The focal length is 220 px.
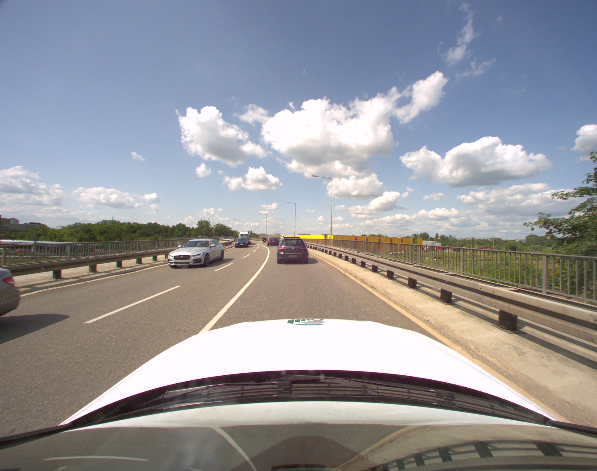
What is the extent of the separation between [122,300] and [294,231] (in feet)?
140

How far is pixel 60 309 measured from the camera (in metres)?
4.88

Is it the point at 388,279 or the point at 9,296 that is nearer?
the point at 9,296

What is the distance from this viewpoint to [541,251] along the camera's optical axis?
530cm

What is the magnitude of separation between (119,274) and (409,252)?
515 inches

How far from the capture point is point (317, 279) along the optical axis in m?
7.81

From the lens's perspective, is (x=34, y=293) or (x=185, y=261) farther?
(x=185, y=261)

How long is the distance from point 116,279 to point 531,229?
16.9 metres

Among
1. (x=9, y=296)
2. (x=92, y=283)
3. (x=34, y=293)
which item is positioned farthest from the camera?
(x=92, y=283)

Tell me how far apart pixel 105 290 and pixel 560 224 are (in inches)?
633

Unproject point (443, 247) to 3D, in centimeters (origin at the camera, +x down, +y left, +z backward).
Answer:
(53, -547, -870)

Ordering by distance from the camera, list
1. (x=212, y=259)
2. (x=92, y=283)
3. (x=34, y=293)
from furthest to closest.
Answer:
(x=212, y=259), (x=92, y=283), (x=34, y=293)

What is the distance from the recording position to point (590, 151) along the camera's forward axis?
9354 mm

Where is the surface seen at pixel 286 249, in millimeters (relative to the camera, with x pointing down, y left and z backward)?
(773, 824, -11351)

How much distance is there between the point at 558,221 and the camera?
8874 mm

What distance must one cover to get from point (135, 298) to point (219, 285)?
6.82 feet

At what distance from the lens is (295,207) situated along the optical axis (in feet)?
158

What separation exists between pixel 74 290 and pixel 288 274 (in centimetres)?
658

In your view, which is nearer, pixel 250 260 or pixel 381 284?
pixel 381 284

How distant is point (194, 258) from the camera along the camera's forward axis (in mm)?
11097

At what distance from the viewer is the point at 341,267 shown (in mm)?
10361

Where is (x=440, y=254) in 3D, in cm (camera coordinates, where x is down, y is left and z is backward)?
(78, -545, -882)

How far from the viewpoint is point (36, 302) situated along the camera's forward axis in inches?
167
